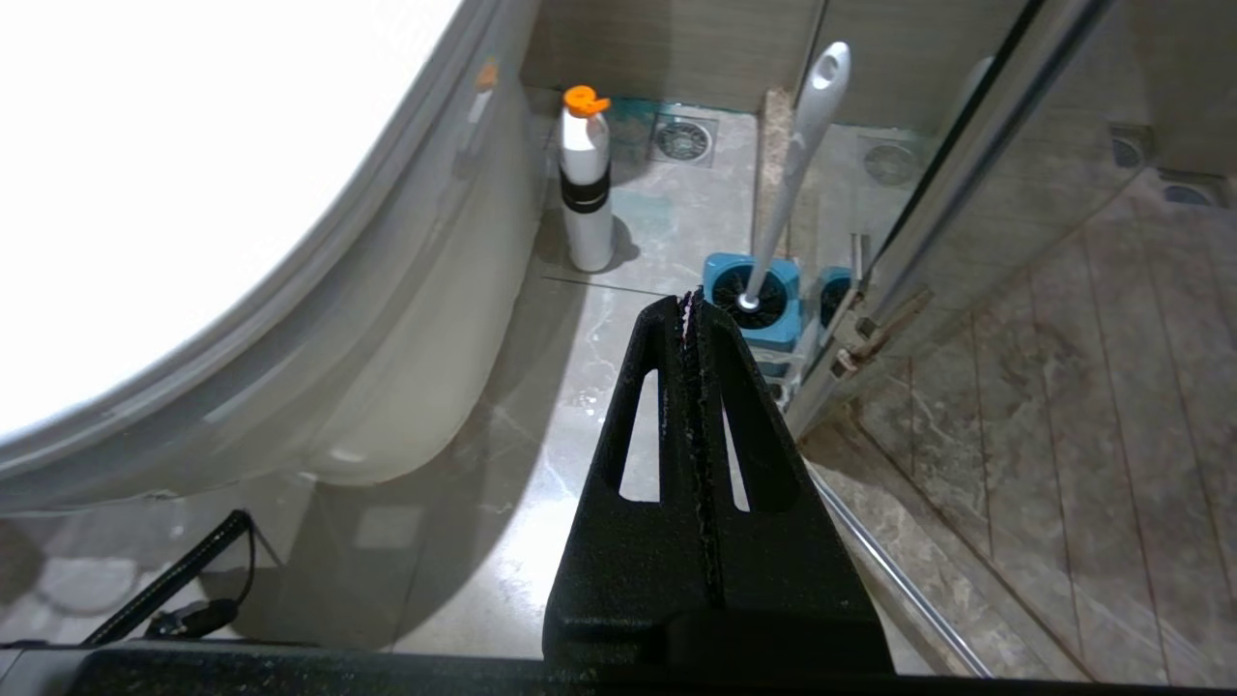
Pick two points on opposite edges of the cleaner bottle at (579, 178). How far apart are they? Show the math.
True size ≈ 5.5 cm
Endpoints: (561, 179), (610, 178)
Apparent size = sqrt((610 - 561)^2 + (179 - 178)^2) = 49 px
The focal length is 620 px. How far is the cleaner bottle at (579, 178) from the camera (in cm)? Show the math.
Depth = focal length * true size / apparent size = 620 * 5.5 / 49 = 69.6 cm
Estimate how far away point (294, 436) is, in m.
0.426
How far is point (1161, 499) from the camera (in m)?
0.687
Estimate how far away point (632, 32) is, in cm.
87.8
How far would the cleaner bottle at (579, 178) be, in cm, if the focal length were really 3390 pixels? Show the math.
Depth = focal length * true size / apparent size = 3390 * 5.5 / 49 = 380.5 cm
